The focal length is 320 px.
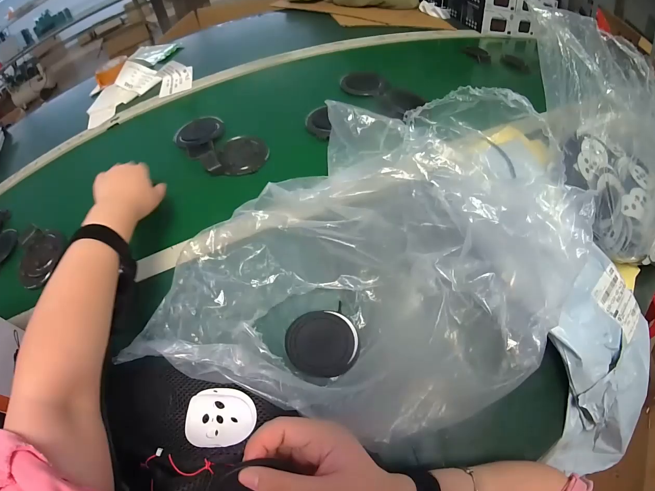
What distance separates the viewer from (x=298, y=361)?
0.934 ft

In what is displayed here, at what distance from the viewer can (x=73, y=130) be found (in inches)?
22.57

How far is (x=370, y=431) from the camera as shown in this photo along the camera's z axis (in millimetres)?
257

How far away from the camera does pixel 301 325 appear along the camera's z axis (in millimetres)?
304

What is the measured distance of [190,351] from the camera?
0.238 m

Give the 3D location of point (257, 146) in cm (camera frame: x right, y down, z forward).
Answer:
(-10.9, -15.9, 48.7)

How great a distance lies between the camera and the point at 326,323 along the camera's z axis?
30.3cm

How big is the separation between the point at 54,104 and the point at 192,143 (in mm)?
687

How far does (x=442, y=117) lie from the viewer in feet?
0.928

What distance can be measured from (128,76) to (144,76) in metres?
0.052

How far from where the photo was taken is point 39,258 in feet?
1.146

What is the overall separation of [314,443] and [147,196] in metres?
0.307

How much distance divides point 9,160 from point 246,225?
2.916ft

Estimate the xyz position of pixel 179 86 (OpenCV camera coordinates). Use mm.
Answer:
(-320, -369, 605)

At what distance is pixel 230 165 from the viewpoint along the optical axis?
463 millimetres

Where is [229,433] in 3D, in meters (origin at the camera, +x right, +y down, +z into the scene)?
(-0.072, 0.153, 0.217)
